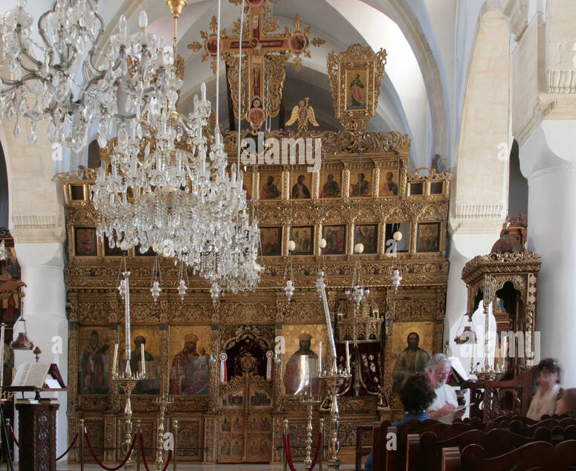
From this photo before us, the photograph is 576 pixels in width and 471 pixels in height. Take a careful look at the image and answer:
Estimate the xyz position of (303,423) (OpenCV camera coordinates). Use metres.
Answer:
(0.24, 2.86, 13.67)

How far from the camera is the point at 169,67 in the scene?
5913mm

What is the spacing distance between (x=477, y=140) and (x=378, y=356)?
378 centimetres

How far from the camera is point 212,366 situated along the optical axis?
45.6ft

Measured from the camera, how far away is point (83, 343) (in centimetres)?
1415

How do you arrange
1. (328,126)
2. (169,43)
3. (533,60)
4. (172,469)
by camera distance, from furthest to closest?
(328,126) > (169,43) > (172,469) > (533,60)

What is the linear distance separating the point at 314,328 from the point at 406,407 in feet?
27.9

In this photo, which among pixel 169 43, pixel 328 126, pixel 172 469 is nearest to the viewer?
pixel 172 469

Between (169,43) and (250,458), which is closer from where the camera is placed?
(250,458)

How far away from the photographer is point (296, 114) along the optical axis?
1331cm

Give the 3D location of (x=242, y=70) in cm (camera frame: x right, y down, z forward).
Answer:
(-68, -247, 1316)

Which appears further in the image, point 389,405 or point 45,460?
point 389,405

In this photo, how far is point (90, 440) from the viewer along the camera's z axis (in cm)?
1380

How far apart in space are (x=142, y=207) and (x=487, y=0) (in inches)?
183

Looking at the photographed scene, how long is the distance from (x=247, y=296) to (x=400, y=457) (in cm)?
960

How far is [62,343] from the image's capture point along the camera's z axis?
44.9 feet

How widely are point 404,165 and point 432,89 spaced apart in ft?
4.21

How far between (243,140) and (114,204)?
4832 millimetres

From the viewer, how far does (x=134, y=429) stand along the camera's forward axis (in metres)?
13.7

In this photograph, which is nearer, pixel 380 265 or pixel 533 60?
pixel 533 60

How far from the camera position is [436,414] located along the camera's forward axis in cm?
598

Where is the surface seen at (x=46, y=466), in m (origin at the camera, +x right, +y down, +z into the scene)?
(-2.37, 2.26, 8.78)

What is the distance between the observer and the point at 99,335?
1416 cm
